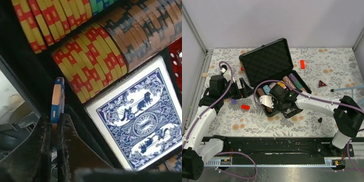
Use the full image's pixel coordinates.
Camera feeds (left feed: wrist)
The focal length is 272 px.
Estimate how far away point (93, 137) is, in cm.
19.4
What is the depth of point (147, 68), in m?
0.19
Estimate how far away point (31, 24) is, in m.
0.13
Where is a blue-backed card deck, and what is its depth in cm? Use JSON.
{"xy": [142, 115], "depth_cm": 20.3}
